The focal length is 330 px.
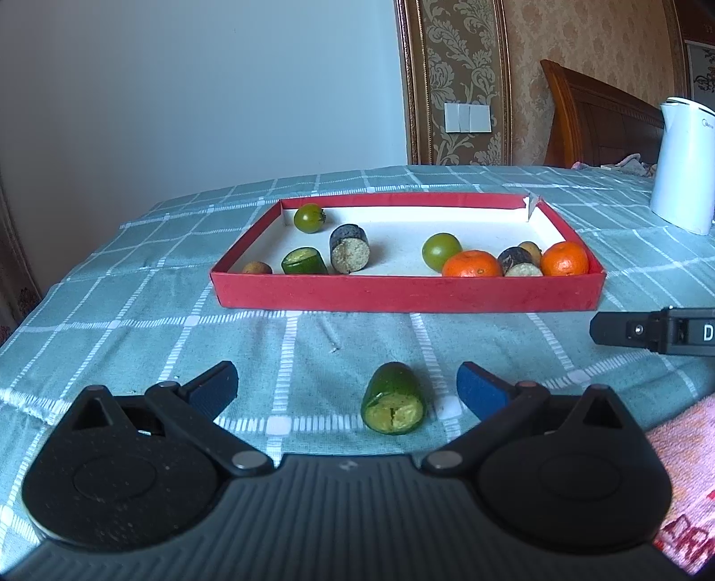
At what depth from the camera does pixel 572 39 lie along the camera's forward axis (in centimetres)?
88.4

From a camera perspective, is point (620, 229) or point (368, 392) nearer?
point (368, 392)

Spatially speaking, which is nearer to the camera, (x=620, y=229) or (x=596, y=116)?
(x=620, y=229)

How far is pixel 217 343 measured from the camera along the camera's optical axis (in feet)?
0.76

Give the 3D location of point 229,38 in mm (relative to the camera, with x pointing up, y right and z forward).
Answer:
(636, -306, 652)

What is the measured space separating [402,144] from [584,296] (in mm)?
781

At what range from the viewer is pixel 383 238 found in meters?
0.35

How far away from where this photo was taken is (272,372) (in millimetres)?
203

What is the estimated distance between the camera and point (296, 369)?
203mm

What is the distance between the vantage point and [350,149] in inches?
34.80

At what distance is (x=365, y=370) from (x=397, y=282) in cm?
6.4

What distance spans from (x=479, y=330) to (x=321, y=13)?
89.6cm

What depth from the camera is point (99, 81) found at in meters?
0.58

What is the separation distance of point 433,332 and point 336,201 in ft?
0.76

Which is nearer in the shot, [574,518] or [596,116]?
[574,518]

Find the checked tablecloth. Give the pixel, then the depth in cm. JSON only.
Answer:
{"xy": [134, 295], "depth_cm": 30.3}

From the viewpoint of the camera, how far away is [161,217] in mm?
527

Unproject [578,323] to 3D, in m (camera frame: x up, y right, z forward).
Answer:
(-0.030, 0.175, 0.207)

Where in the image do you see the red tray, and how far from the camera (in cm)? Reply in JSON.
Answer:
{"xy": [406, 293], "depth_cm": 22.9}
